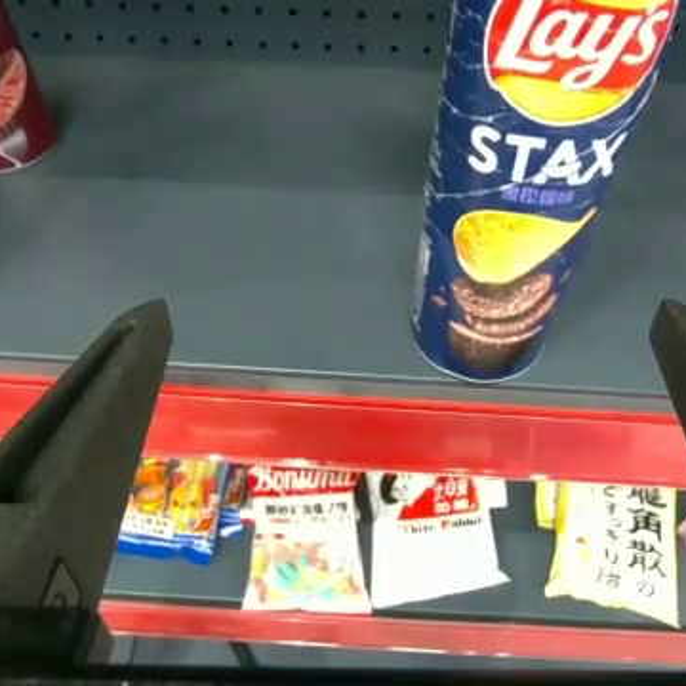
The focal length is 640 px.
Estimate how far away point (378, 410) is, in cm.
29.4
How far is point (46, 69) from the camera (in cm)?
48.4
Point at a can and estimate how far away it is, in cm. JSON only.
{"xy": [549, 65], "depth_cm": 18.1}
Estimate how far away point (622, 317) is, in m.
0.33
